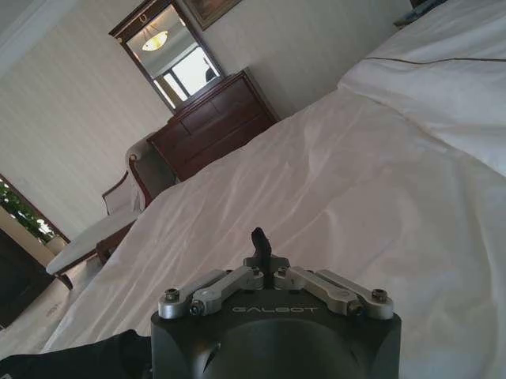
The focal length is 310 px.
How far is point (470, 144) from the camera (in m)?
0.474
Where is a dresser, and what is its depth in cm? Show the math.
Position in the image: (231, 114)
Opposite edges: (165, 160), (259, 94)
Size in the image = √((259 − 165)² + (160 − 94)²) = 115 px
Actual size ≈ 112.9 cm
Distance from the camera = focal length × actual size ÷ size in the image = 310 × 112.9 ÷ 115 = 304.3 cm
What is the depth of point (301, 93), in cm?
322.2
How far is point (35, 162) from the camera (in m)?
3.726
